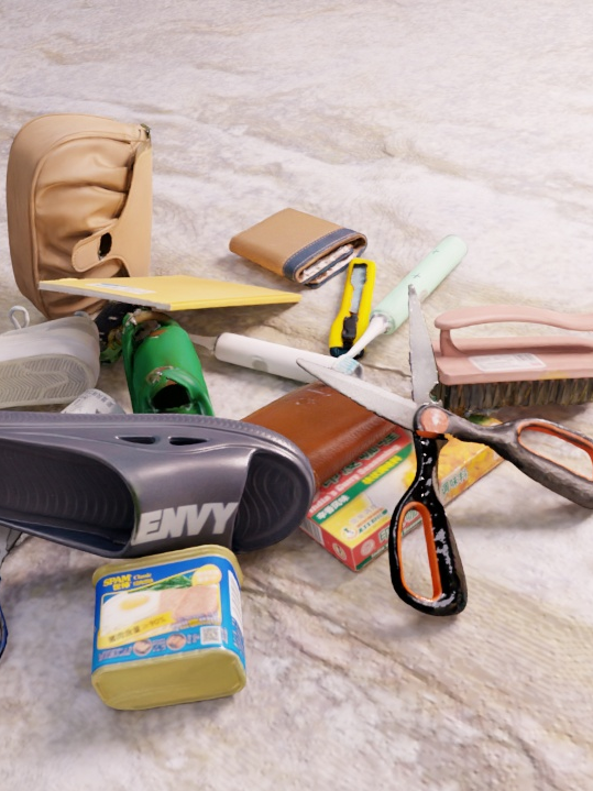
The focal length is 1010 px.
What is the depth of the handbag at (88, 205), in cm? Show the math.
Edges: (71, 114), (71, 315)
Actual size across the line of sight ~ 19.5 cm
Size in pixels = 315 - 114 = 201 px
Depth = focal length * actual size / size in pixels = 1010 * 19.5 / 201 = 98.0 cm
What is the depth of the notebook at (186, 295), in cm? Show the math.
Edges: (39, 283), (300, 298)
Actual size across the line of sight ~ 23.5 cm
Size in pixels = sqrt((300 - 39)**2 + (298 - 283)**2) = 261 px
Depth = focal length * actual size / size in pixels = 1010 * 23.5 / 261 = 90.9 cm
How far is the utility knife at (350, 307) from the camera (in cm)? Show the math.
Edges: (366, 259), (339, 355)
Actual size across the line of sight ~ 9.0 cm
Size in pixels = sqrt((366 - 339)**2 + (355 - 259)**2) = 100 px
Depth = focal length * actual size / size in pixels = 1010 * 9.0 / 100 = 90.9 cm
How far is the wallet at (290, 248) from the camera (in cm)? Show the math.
Edges: (229, 248), (366, 240)
Actual size across the line of sight ~ 13.6 cm
Size in pixels = sqrt((366 - 229)**2 + (248 - 240)**2) = 137 px
Depth = focal length * actual size / size in pixels = 1010 * 13.6 / 137 = 100.3 cm
